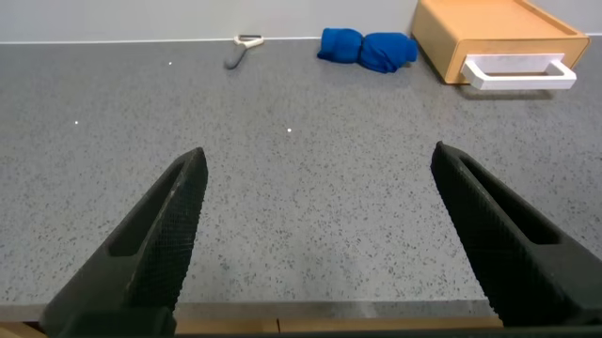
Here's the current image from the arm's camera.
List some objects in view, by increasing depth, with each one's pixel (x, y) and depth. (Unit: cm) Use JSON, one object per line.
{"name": "wooden box", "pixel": [448, 31], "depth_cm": 48.6}
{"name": "blue cloth", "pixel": [386, 53], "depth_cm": 52.7}
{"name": "vegetable peeler", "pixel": [243, 42], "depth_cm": 61.8}

